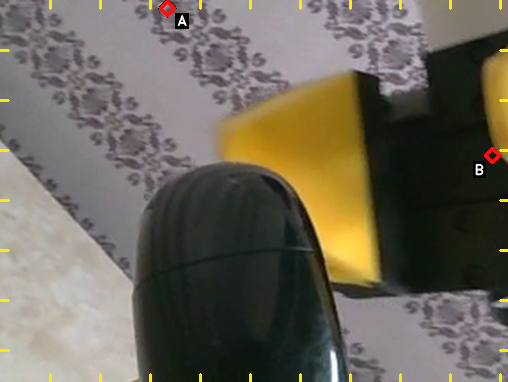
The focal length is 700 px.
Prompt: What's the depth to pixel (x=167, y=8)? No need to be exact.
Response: Roughly 0.71 m.

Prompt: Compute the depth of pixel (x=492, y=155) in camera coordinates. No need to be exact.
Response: It's 0.19 m away.

